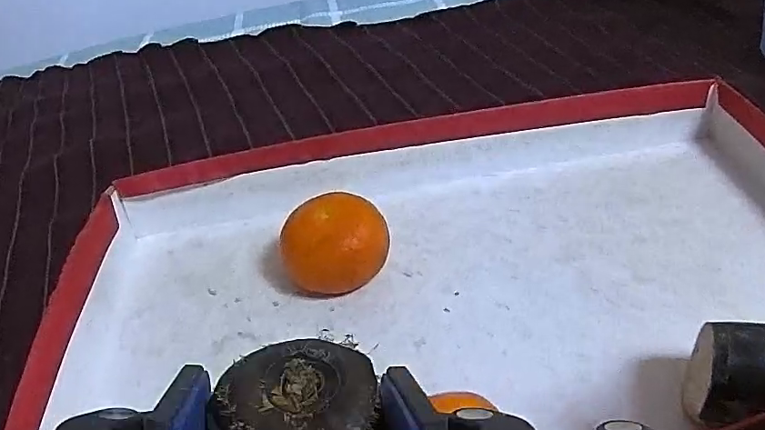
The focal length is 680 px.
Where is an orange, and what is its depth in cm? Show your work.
Pixel: (334, 239)
Edge pixels: (283, 262), (386, 225)
Span in the image = √((386 - 283)² + (262 - 225)²) = 109 px
Real span ≈ 4.3 cm
Depth = focal length × real span / span in the image = 680 × 4.3 / 109 = 26.8 cm
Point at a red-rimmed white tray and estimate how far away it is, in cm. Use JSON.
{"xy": [566, 239], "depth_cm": 27.4}
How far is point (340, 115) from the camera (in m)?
0.41
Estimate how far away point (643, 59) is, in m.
0.40
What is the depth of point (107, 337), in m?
0.28
